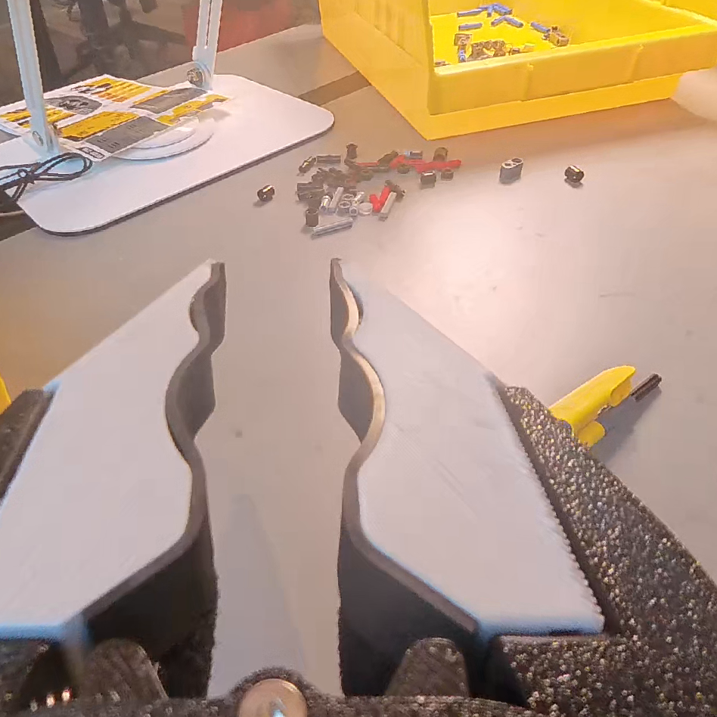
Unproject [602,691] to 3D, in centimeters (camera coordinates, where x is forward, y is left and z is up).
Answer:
(6.3, -2.3, -3.1)

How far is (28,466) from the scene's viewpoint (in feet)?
0.255

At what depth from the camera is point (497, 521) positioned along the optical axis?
78mm

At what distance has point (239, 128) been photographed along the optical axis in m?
0.433

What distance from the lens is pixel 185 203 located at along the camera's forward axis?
0.364m

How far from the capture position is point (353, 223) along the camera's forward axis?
34.5 centimetres

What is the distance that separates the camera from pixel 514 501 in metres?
0.081

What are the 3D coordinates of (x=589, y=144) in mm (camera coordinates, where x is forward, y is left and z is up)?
(410, -146, 141)

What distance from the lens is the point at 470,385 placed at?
0.327ft

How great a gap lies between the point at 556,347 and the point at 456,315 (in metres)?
0.045

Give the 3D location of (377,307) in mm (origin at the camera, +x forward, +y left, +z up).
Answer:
(118, -3, 10)

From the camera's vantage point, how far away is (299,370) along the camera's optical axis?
261mm

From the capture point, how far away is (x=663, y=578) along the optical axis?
0.242 ft
